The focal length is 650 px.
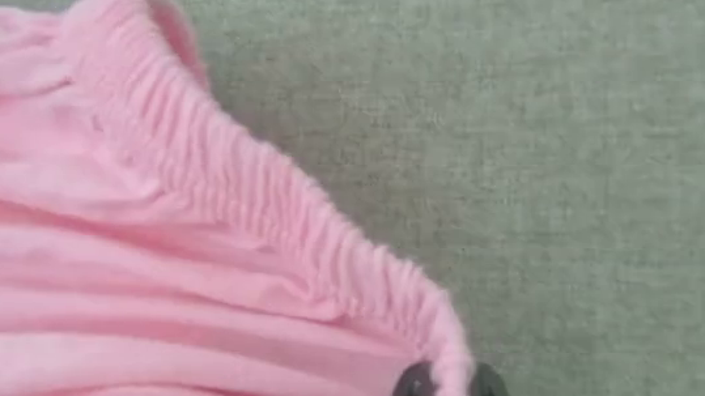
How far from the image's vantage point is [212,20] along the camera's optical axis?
16.4 centimetres

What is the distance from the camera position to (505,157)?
0.128m

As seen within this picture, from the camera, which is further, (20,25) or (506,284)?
(20,25)

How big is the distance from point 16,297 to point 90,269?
0.016 meters

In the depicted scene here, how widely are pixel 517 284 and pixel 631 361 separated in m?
0.025

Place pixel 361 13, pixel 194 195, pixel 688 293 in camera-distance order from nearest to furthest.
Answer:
pixel 688 293, pixel 194 195, pixel 361 13

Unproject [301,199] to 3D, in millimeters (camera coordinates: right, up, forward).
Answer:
(-9, -1, 119)

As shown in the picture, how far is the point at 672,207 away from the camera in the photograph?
0.114 metres

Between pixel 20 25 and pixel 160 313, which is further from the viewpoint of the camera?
pixel 20 25

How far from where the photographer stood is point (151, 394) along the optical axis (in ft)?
0.385

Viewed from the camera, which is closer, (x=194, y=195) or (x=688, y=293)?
(x=688, y=293)

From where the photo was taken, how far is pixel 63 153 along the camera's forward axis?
144mm

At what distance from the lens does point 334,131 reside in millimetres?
142

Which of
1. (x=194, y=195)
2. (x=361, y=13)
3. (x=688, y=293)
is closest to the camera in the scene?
(x=688, y=293)

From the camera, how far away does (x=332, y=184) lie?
0.136m

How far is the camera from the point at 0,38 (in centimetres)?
15.4

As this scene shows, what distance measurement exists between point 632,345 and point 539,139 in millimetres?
45

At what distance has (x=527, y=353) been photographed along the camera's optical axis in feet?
0.366

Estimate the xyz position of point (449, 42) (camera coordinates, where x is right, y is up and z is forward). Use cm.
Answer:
(2.1, 3.3, 14.3)

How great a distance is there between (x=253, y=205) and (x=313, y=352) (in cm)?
2.9

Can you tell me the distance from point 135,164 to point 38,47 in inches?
1.41

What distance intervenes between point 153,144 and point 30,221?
0.033 meters

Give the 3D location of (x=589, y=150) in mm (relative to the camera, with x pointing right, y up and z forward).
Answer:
(46, 9, 124)
